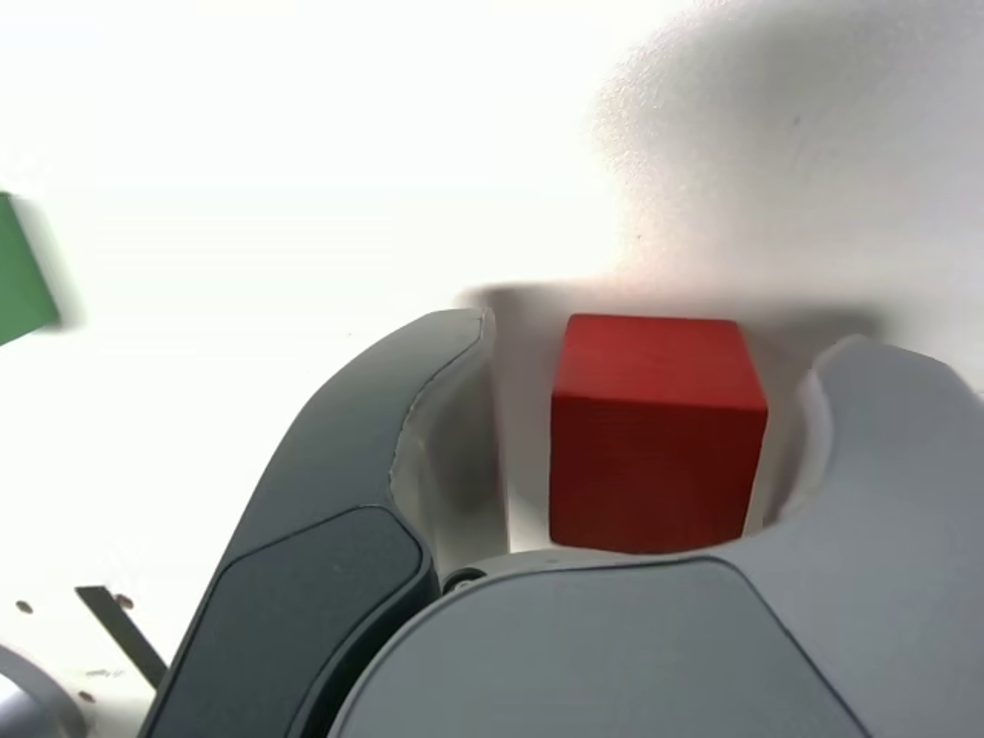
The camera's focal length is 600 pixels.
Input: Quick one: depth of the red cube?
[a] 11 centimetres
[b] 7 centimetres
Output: a
